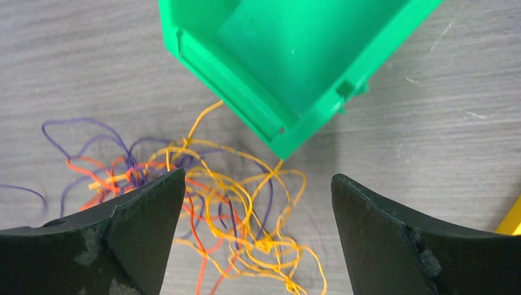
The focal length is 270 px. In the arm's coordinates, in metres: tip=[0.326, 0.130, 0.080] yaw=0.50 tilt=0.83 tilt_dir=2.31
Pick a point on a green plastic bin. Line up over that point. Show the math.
Green plastic bin: at (286, 55)
Going straight down, the gripper lands at: (279, 162)
Offset right in the image ≈ 0.006 m
Offset up in the image ≈ 0.083 m
Image right, in the arm's axes = (cos(yaw), sin(yaw)) = (cos(0.50), sin(0.50)) = (0.878, 0.479)
Image up, in the arm's axes = (-sin(yaw), cos(yaw)) = (-0.479, 0.878)
Move = offset right × image right + offset up × image up = 0.006 × (0.878, 0.479) + 0.083 × (-0.479, 0.878) = (-0.034, 0.076) m
Target = tip + move = (0.326, 0.130) + (-0.034, 0.076) = (0.292, 0.206) m
Distance to move = √((-0.034)² + 0.076²) = 0.083 m
Lined up to begin with (within 0.02 m)? 0.083 ≥ 0.02, so no
